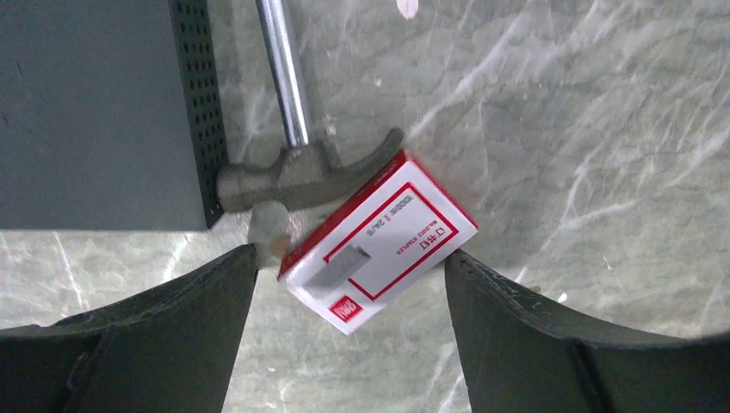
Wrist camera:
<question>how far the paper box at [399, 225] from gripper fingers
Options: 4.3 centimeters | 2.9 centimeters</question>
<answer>2.9 centimeters</answer>
